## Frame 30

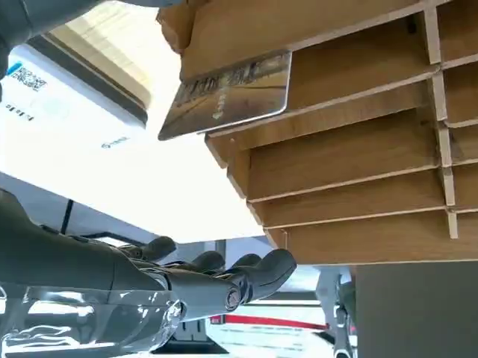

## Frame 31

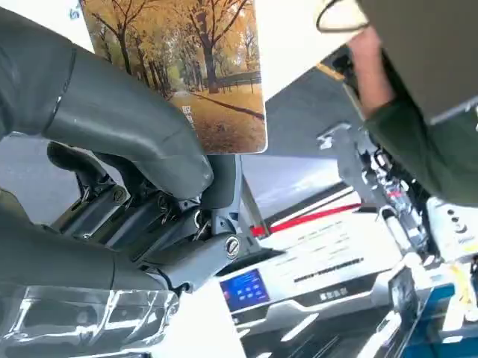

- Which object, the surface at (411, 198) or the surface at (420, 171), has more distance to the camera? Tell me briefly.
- That's the surface at (411, 198).
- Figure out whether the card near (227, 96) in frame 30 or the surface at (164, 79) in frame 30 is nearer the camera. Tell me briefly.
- The card near (227, 96) in frame 30 is closer.
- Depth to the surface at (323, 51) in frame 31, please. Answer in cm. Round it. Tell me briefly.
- The camera is 56 cm from the surface at (323, 51) in frame 31.
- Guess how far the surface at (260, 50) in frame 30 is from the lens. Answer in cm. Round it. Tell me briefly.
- That's 13 cm.
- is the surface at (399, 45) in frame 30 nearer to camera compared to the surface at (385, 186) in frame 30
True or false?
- true
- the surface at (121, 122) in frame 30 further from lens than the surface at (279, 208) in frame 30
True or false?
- true
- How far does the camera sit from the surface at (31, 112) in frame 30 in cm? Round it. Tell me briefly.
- Looks like 26 cm.
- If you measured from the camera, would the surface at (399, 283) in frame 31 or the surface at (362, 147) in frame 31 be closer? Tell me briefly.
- The surface at (362, 147) in frame 31.
